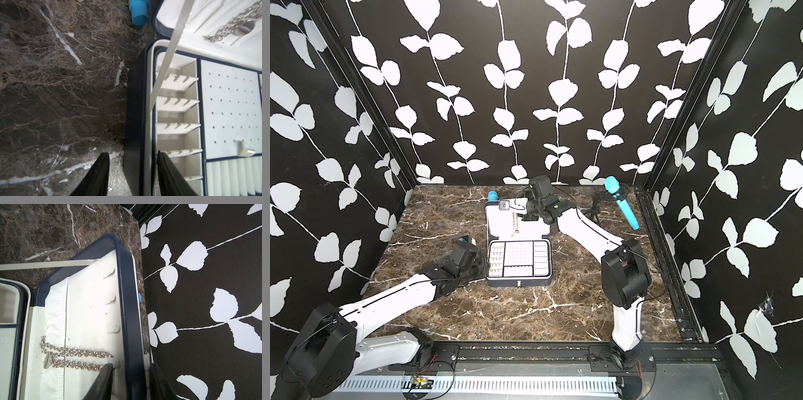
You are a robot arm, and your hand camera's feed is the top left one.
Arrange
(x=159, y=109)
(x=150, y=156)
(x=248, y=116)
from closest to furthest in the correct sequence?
(x=150, y=156) → (x=159, y=109) → (x=248, y=116)

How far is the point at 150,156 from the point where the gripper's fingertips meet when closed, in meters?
0.017

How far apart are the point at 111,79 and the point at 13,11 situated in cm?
14.1

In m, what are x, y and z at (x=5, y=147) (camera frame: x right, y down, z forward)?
(-0.135, 0.049, 0.121)

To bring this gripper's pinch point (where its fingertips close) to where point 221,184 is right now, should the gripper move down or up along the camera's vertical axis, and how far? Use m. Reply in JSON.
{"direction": "down", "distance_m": 0.036}

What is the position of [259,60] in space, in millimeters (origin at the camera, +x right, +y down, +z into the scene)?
(198, -54, 163)

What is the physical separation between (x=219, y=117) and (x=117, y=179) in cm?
14.6

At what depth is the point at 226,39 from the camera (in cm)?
13.7

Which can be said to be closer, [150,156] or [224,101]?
[150,156]

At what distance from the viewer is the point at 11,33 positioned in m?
0.133

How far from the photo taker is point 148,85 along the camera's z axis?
97 millimetres

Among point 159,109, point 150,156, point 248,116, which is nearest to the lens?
point 150,156

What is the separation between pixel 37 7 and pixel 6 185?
199 mm

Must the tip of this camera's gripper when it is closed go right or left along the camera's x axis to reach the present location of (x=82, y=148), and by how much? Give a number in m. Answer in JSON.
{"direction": "left", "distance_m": 0.063}

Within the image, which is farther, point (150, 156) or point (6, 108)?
point (6, 108)

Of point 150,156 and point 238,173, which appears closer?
point 150,156

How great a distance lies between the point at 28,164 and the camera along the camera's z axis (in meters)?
0.125

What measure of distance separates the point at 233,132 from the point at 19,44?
0.894 feet

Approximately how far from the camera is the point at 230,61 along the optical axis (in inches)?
5.58

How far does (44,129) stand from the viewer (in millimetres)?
133

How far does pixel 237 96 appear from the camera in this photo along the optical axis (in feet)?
0.442

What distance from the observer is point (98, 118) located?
0.151 m

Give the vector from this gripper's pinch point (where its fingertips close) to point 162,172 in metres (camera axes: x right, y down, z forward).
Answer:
(0.020, 0.001, -0.019)

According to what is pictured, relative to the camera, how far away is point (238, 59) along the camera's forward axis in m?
0.147

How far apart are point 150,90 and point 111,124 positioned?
8.5 centimetres

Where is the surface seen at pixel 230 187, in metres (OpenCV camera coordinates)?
(0.107, 0.090, 0.118)

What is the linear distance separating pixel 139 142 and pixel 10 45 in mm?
182
